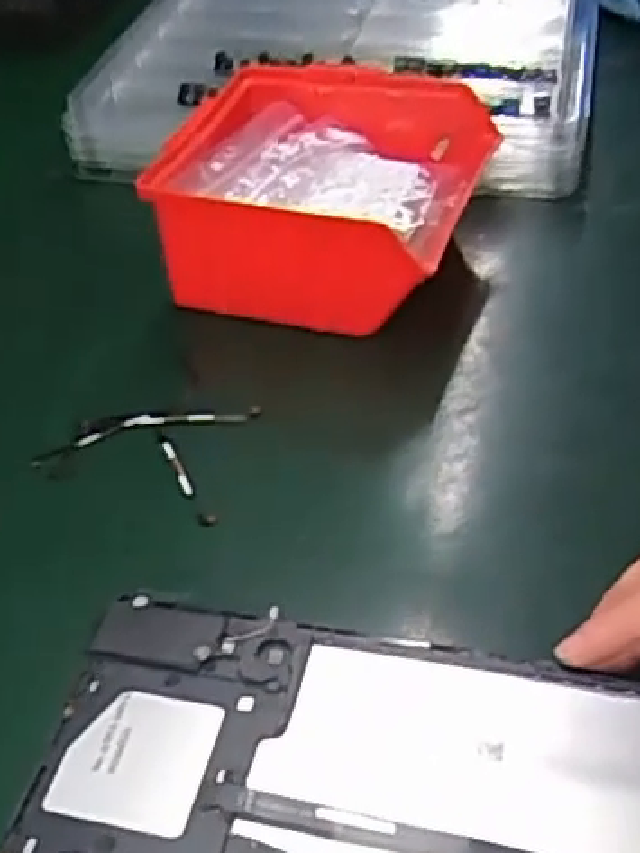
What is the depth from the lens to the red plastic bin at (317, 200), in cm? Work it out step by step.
Edge pixels: (137, 180), (480, 180)
Actual size parallel to the image plane ≈ 16.2 cm
Size in the image = 480 − 137 = 343 px
Focal length ≈ 1060 px
Depth = focal length × actual size ÷ size in the image = 1060 × 16.2 ÷ 343 = 50.1 cm
